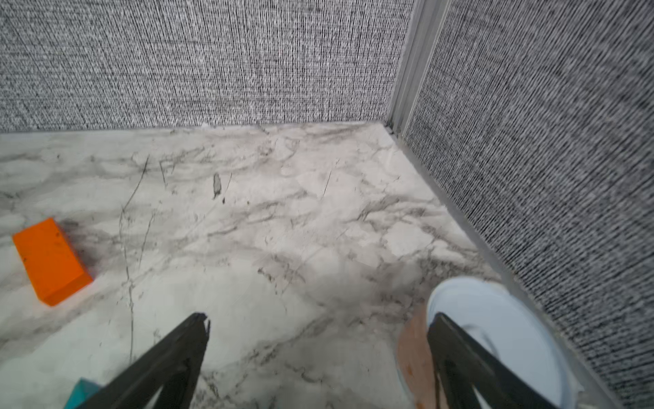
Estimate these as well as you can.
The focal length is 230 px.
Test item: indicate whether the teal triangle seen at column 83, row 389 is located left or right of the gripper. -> Left
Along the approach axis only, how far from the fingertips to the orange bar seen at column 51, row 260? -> 9.0 cm
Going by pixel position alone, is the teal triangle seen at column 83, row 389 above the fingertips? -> No
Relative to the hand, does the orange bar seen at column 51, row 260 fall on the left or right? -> Left
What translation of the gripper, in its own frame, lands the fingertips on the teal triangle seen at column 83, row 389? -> Left: 13.6 cm; down: 6.3 cm; forward: 0.9 cm
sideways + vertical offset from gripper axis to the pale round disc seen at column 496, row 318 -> Right: 11.1 cm; down: 4.0 cm
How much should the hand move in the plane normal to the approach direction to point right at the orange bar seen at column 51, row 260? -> Left: 23.3 cm; down: 4.5 cm
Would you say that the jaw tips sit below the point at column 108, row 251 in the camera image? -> Yes
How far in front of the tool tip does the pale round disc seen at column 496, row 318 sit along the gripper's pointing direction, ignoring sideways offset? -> 3.6 cm
